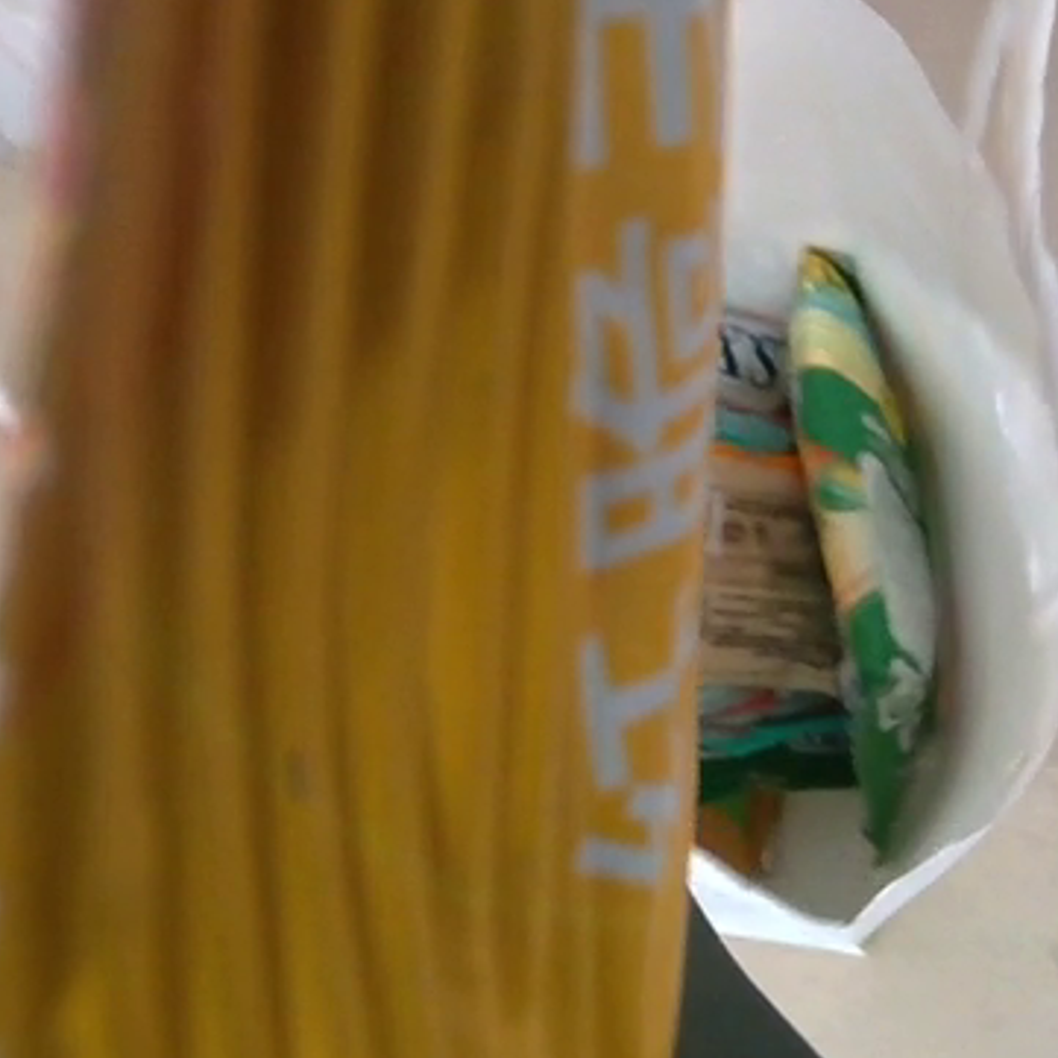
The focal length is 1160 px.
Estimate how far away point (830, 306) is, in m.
0.348
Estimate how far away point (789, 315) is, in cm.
38.9
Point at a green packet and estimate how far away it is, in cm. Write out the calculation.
Pixel: (851, 417)
Edge pixels: (822, 250), (911, 767)
Span in pixels = sqrt((911 - 822)^2 + (767 - 250)^2) = 525 px
Actual span: about 15.2 cm
Distance = focal length * actual span / span in pixels = 1160 * 15.2 / 525 = 33.6 cm
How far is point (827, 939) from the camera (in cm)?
37.5
